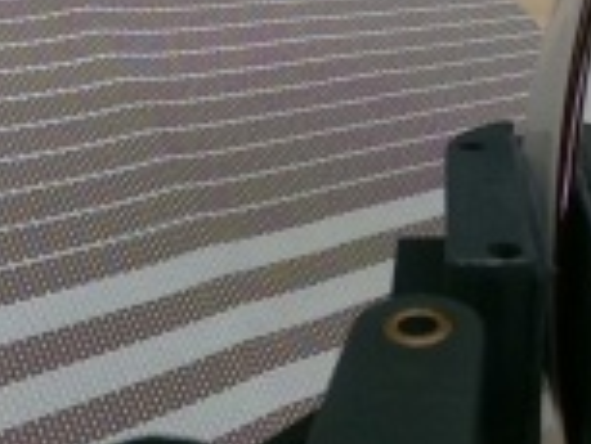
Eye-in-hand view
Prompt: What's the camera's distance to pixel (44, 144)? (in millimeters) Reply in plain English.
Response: Along the camera's viewing axis, pixel (44, 144) is 287 mm out.

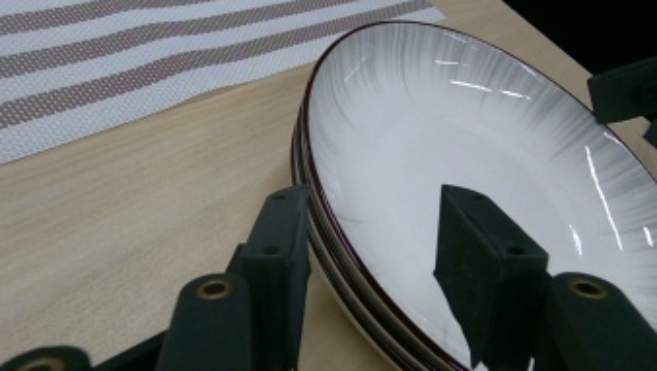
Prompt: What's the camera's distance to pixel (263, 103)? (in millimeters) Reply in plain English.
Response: Along the camera's viewing axis, pixel (263, 103) is 206 mm out.

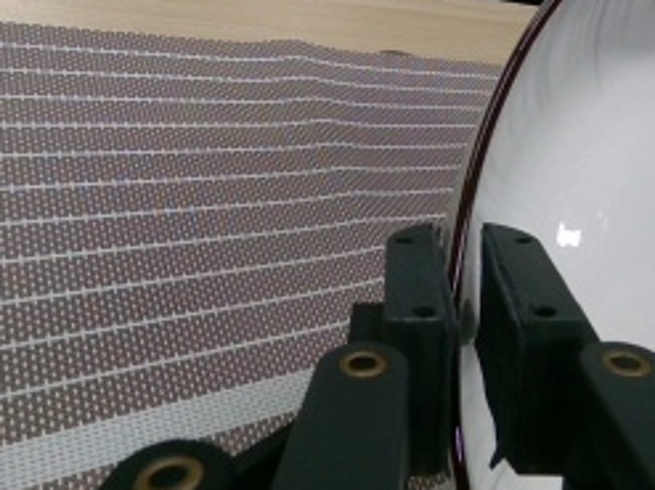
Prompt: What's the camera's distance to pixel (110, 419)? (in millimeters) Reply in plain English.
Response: Along the camera's viewing axis, pixel (110, 419) is 157 mm out.

